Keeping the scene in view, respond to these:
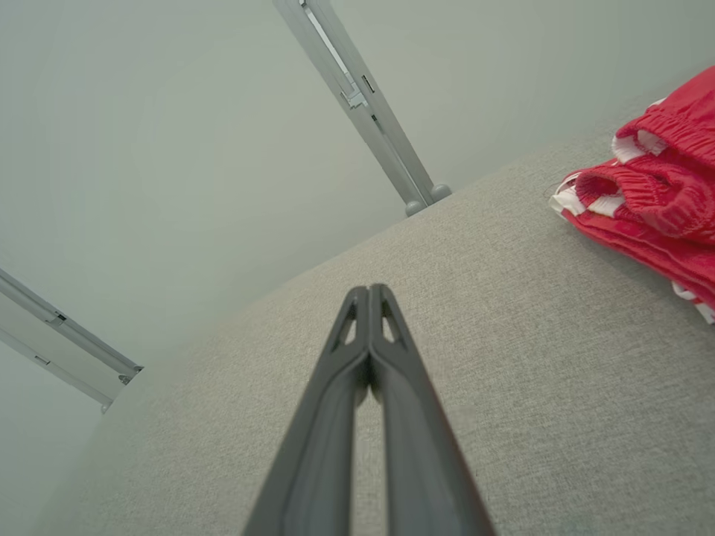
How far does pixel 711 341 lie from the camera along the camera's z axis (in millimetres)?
163

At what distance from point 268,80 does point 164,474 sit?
2.001 ft

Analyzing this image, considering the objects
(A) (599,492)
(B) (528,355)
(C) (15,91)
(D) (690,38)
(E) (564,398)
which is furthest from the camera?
(C) (15,91)

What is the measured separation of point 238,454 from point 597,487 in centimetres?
25.2

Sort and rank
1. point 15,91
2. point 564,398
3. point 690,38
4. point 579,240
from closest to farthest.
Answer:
point 564,398
point 579,240
point 690,38
point 15,91

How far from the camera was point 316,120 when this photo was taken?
67.6 centimetres

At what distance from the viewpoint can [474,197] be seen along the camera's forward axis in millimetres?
382

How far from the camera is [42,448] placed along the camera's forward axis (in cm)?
77.4

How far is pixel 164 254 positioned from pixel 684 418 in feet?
3.030

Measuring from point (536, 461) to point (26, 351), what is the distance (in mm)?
1132

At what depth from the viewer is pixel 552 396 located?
0.187 metres

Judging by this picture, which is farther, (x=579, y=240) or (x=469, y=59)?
(x=469, y=59)

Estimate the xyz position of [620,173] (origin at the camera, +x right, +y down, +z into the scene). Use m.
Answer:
(0.137, -0.049, 0.186)

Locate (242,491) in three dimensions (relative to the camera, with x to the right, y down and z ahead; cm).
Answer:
(-8.4, 16.5, 26.4)

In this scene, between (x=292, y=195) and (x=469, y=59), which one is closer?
(x=469, y=59)

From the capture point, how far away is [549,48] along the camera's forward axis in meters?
0.597

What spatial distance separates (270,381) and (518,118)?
2.049 ft

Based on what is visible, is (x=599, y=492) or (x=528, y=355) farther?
(x=528, y=355)

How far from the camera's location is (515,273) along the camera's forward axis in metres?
0.260

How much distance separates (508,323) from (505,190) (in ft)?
0.563

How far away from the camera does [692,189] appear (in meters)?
0.151

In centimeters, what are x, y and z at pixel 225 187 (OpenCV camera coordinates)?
(-27.4, -16.7, 75.6)

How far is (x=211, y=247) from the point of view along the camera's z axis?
2.747 ft
